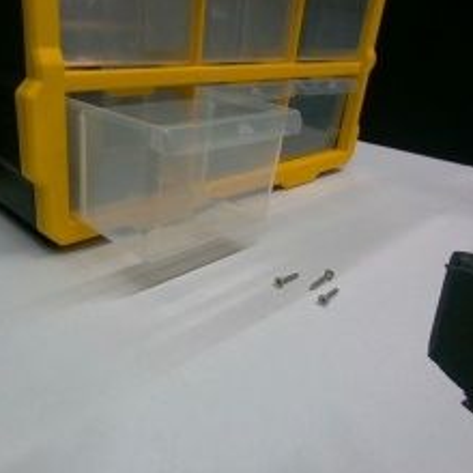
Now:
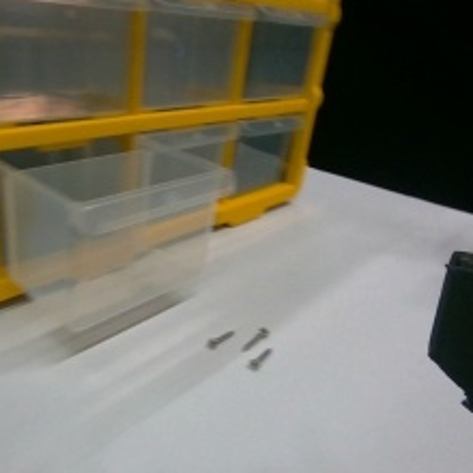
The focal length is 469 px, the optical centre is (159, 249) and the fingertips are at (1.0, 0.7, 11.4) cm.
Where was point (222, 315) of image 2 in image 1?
[285, 260]
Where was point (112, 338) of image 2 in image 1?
[180, 277]
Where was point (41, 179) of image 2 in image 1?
[117, 112]
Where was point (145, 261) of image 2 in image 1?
[207, 212]
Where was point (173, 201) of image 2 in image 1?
[246, 131]
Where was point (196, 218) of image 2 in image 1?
[253, 177]
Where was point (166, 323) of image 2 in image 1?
[231, 266]
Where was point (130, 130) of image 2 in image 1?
[192, 80]
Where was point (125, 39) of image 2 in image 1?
out of view
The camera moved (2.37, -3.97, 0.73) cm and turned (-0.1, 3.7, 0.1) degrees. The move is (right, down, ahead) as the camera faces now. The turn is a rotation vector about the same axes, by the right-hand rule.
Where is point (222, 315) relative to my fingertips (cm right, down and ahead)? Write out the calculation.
Same point in image 1: (285, 260)
Lens distortion: small
Corrected for the turn = (285, 260) rotated by (0.1, -3.7, -0.1) degrees = (253, 259)
Shift in y = 259 − 315 = -56 px
Pixels from centre = 259 − 249 = 10 px
Depth = (focal length × move down − pixels from centre × move ahead) / shift = (469 × (-3.97) − 10 × 0.73) / (-56) = (-1861.93 − 7.3) / (-56) = -1869.23 / (-56) = 33.4 cm
Right of the camera = (x − centre x) × depth / focal length = (222 − 159) × 33.4 / 469 = 4.5 cm
Down from the camera = (y − centre y) × depth / focal length = (315 − 249) × 33.4 / 469 = 4.7 cm
From the fingertips = (right, down, depth) − fingertips = (4.5, 4.7, 33.4) − (1.0, 0.7, 11.4) = (3.5, 4.0, 22.0) cm
If I closed now, would that point be between the fingertips? no
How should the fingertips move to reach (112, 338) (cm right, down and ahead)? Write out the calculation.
Same point in image 1: (180, 277)
Lens distortion: small
Corrected for the turn = (180, 277) rotated by (0.1, -3.7, -0.1) degrees = (150, 276)
Shift in y = 276 − 338 = -62 px
Pixels from centre = 276 − 249 = 27 px
Depth = (focal length × move down − pixels from centre × move ahead) / shift = (469 × (-3.97) − 27 × 0.73) / (-62) = (-1861.93 − 19.71) / (-62) = -1881.64 / (-62) = 30.3 cm
Right of the camera = (x − centre x) × depth / focal length = (112 − 159) × 30.3 / 469 = -3.0 cm
Down from the camera = (y − centre y) × depth / focal length = (338 − 249) × 30.3 / 469 = 5.7 cm
From the fingertips = (right, down, depth) − fingertips = (-3.0, 5.7, 30.3) − (1.0, 0.7, 11.4) = (-4.0, 5.0, 18.9) cm
If I closed now, would that point be between the fingertips? no
